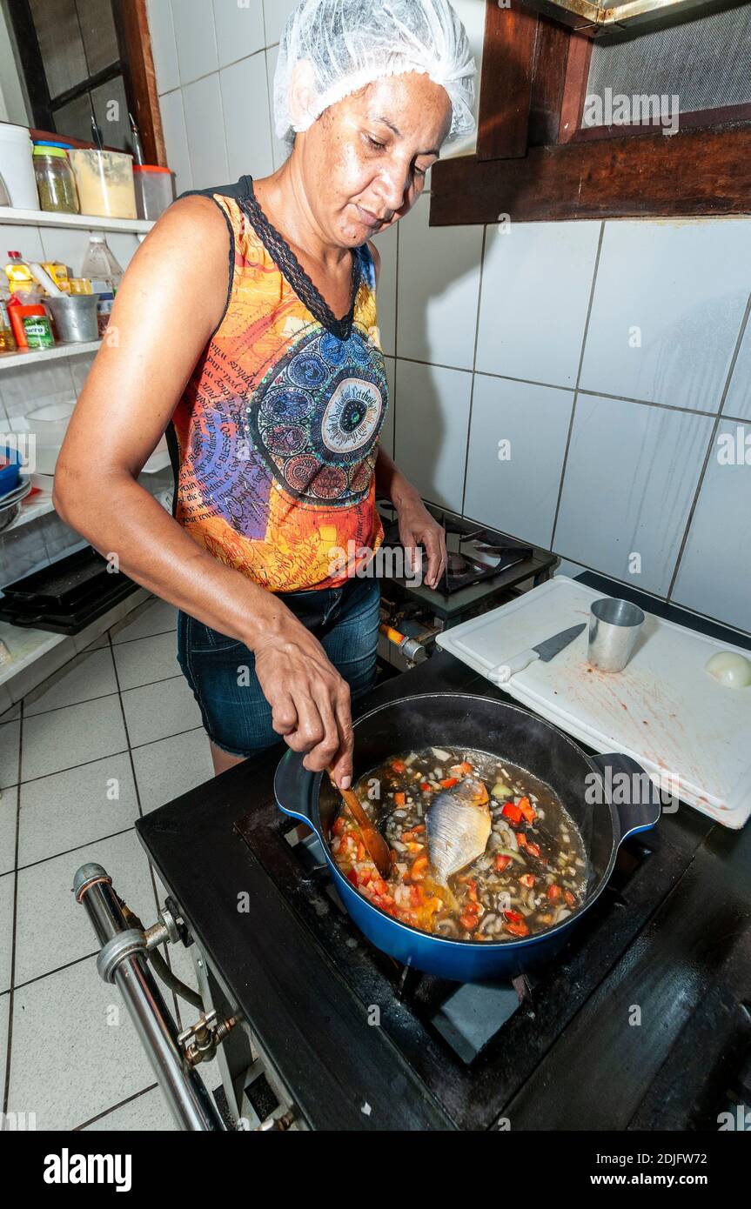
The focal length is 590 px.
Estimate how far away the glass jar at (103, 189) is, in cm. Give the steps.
Edge pixels: (104, 149), (104, 218)
Actual size parallel to the image plane ≈ 25.1 cm
Size in pixels = 218 − 149 = 69 px
Depth = focal length × actual size ÷ size in pixels = 590 × 25.1 ÷ 69 = 214.6 cm
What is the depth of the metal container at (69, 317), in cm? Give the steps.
Edge pixels: (46, 305), (97, 305)
Actual size parallel to the image plane ≈ 18.0 cm
Size in pixels = 97 − 46 = 51 px
Depth = focal length × actual size ÷ size in pixels = 590 × 18.0 ÷ 51 = 208.2 cm
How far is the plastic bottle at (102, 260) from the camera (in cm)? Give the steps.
Edge pixels: (100, 234), (100, 292)
Actual size parallel to the image plane ≈ 22.8 cm
Size in pixels = 292 − 234 = 58 px
Depth = focal length × actual size ÷ size in pixels = 590 × 22.8 ÷ 58 = 231.9 cm
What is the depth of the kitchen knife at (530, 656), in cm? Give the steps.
Edge pixels: (489, 679), (586, 627)
Actual size parallel to the image plane ≈ 18.5 cm
Size in pixels = √((586 − 489)² + (679 − 627)²) = 110 px
Depth = focal length × actual size ÷ size in pixels = 590 × 18.5 ÷ 110 = 99.2 cm
